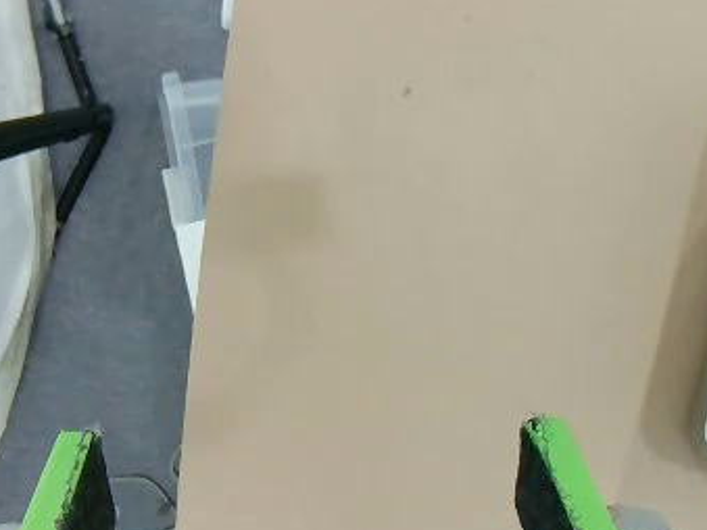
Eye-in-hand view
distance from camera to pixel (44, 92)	113 cm
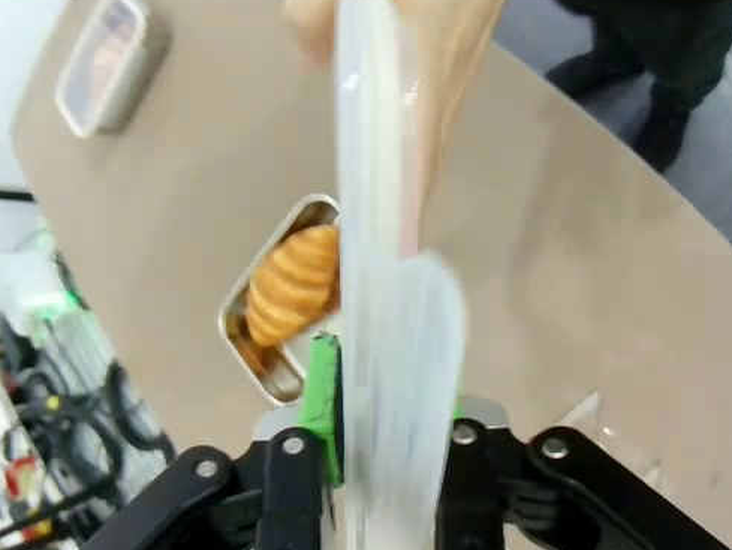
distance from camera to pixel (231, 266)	60 cm
